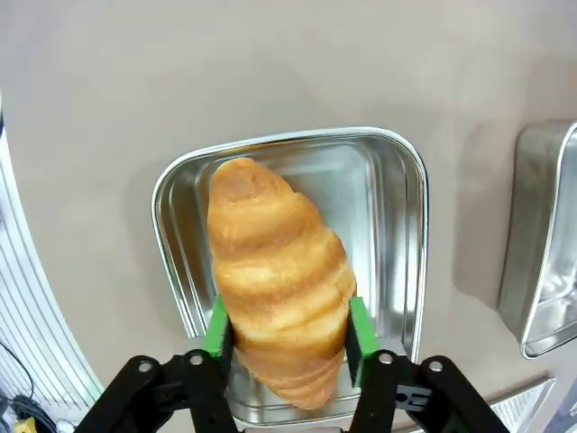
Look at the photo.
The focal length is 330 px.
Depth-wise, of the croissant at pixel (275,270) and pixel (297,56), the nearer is the croissant at pixel (275,270).
